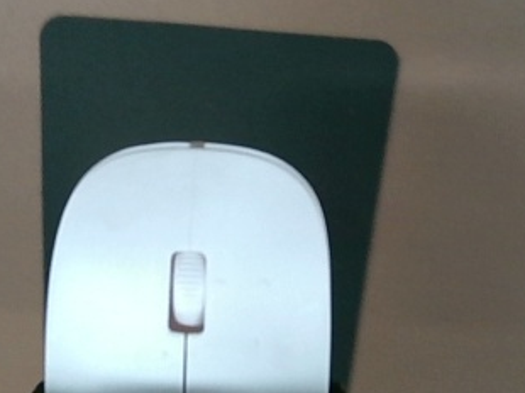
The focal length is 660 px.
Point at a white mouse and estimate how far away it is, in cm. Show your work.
Pixel: (188, 307)
Endpoints: (46, 364), (329, 364)
Apparent span = 329 - 46 = 283 px
Physical span ≈ 5.3 cm
Depth = focal length × physical span / apparent span = 660 × 5.3 / 283 = 12.4 cm
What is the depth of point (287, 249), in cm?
11.9
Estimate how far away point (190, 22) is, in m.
0.296
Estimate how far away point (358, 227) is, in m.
0.321
